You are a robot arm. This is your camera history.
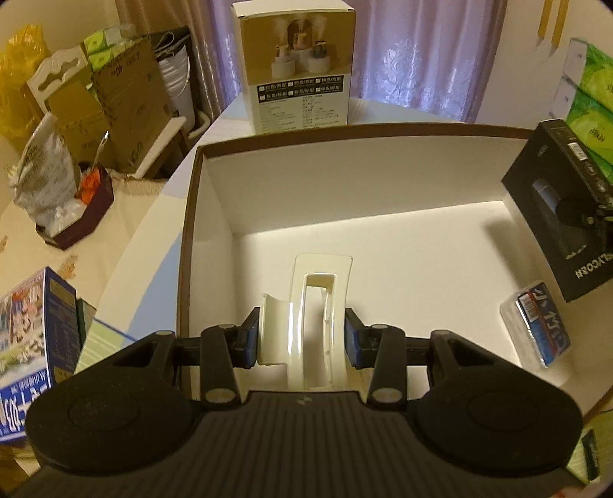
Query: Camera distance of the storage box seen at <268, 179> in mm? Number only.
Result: 230
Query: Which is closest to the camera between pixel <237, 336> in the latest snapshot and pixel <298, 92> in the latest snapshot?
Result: pixel <237, 336> in the latest snapshot
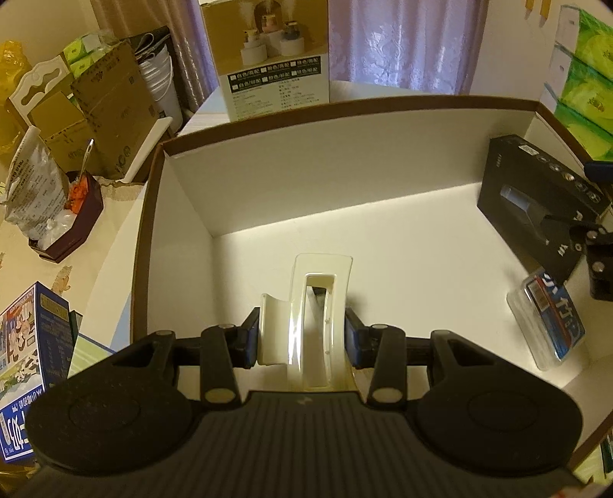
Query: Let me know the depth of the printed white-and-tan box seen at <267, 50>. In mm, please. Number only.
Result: 255
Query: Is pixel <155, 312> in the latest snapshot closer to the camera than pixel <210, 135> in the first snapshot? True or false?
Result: true
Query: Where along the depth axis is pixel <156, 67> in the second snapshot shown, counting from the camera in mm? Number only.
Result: 911
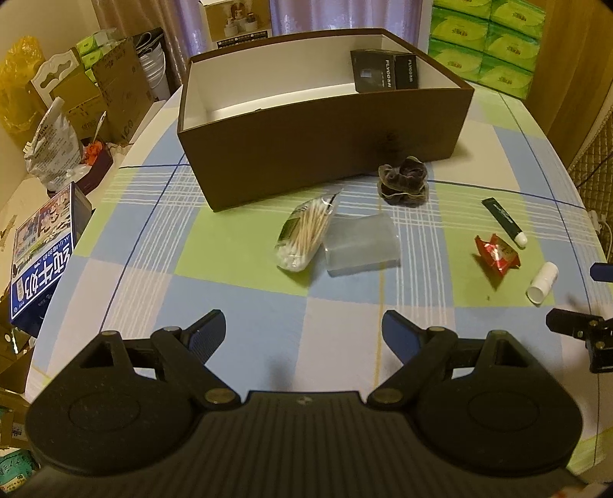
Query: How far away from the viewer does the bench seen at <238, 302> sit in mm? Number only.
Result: 267
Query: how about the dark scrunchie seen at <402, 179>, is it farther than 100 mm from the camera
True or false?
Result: true
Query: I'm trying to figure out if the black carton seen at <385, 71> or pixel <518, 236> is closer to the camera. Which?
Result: pixel <518, 236>
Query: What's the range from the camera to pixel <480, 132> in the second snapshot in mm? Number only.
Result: 208
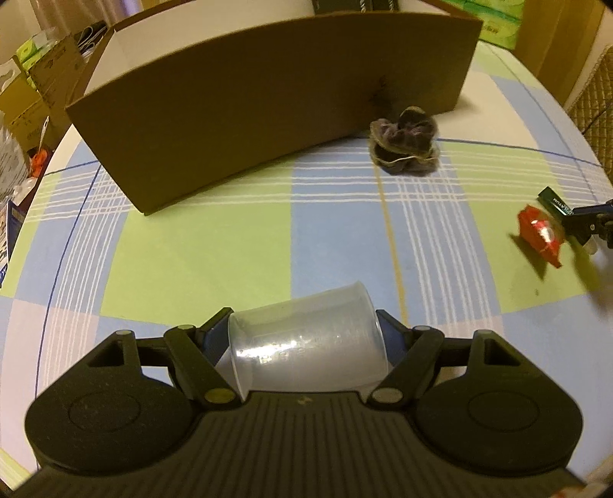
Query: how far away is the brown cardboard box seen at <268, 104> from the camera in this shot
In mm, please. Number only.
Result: 180
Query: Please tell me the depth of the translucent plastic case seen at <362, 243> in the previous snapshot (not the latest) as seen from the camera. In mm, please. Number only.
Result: 264
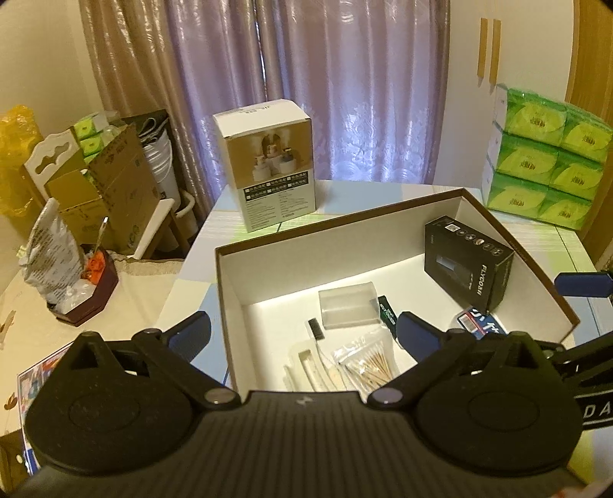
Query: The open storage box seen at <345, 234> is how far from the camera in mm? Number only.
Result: 344
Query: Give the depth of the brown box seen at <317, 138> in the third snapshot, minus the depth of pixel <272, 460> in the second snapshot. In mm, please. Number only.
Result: 241
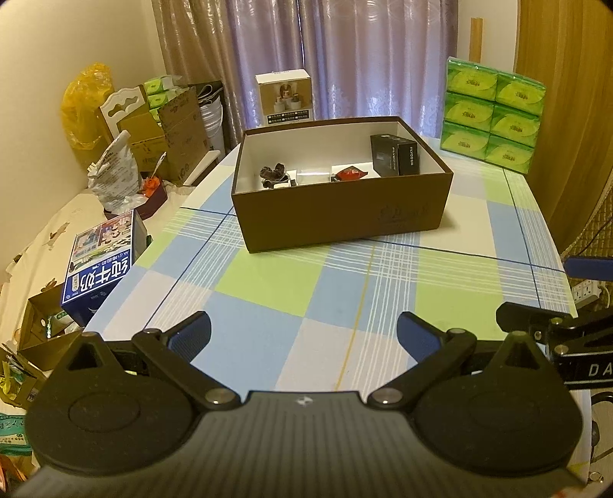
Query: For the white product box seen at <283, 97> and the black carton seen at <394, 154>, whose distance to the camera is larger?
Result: white product box
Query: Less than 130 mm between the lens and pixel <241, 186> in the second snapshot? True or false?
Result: false
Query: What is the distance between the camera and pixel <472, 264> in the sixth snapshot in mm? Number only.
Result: 412
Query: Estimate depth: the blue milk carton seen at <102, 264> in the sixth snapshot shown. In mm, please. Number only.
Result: 555
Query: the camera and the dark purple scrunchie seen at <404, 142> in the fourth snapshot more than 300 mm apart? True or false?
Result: false
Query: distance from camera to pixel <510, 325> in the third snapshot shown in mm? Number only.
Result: 230
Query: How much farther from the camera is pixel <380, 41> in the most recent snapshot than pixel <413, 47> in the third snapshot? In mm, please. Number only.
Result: 858
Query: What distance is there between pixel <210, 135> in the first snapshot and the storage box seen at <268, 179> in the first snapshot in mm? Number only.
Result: 223
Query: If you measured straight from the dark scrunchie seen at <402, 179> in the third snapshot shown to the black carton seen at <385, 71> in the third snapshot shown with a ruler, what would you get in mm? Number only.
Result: 196
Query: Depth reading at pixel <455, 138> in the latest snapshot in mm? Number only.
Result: 639
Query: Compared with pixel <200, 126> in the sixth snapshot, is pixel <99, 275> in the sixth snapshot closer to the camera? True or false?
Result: true
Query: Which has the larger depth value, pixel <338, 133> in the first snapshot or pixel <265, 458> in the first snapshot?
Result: pixel <338, 133> in the first snapshot
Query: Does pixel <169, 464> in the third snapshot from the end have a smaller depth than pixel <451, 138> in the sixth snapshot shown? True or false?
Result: true
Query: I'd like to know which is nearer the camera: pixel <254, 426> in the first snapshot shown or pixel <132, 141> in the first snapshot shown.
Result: pixel <254, 426> in the first snapshot shown
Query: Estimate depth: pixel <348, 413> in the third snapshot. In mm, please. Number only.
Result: 55
